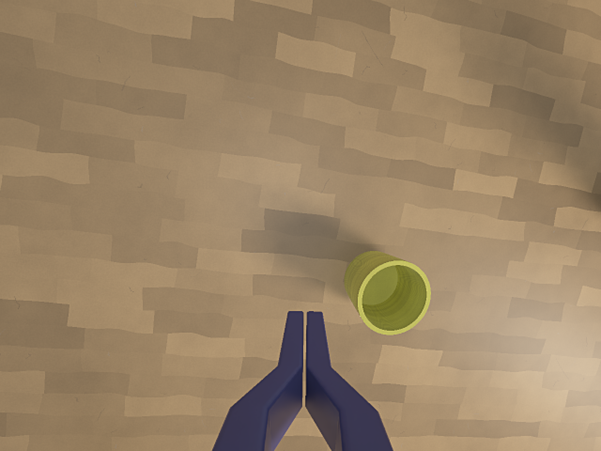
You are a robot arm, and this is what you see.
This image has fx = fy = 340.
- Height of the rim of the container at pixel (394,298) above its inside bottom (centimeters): 4 cm
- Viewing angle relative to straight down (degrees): 14°
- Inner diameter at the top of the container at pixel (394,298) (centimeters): 4 cm
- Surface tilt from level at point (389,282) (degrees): 0°
